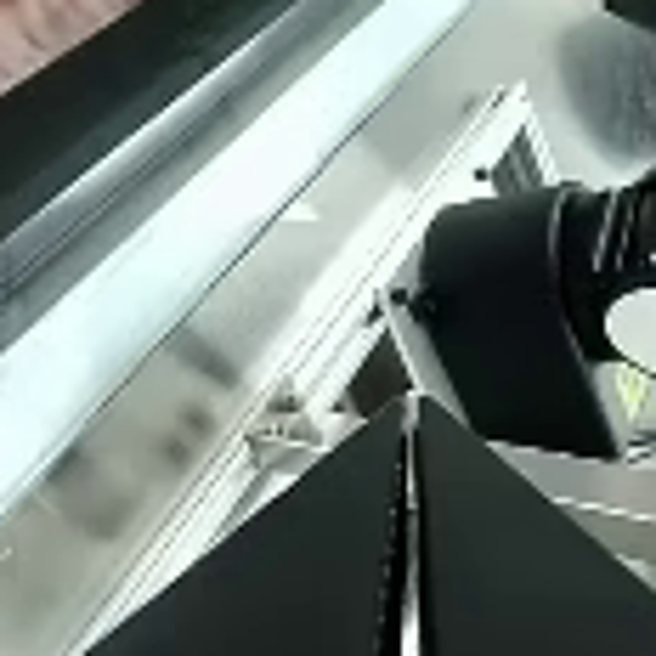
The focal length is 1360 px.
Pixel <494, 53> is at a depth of 0.82 m.
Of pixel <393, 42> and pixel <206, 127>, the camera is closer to pixel <206, 127>.
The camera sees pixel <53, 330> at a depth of 0.48 m.
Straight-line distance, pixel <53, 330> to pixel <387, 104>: 0.27 m.
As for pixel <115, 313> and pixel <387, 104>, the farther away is pixel <387, 104>.
